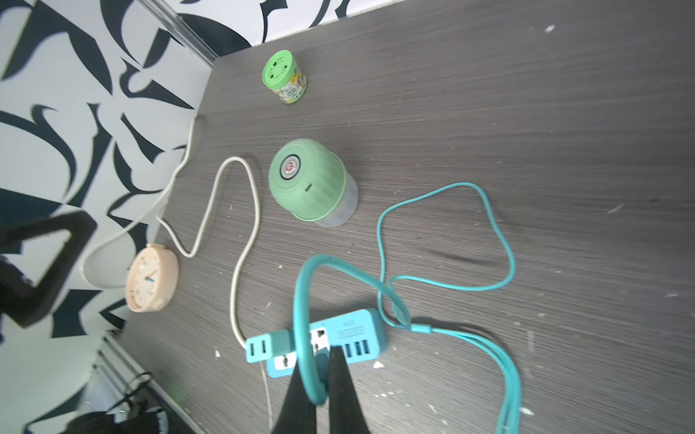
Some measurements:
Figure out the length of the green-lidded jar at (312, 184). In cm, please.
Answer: about 11.9 cm
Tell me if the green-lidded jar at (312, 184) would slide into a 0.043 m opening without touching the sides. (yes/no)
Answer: no
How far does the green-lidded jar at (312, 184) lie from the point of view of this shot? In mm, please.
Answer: about 257 mm
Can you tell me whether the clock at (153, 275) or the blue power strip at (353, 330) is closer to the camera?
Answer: the blue power strip
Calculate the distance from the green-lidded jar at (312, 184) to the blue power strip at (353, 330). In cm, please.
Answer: about 16.1 cm
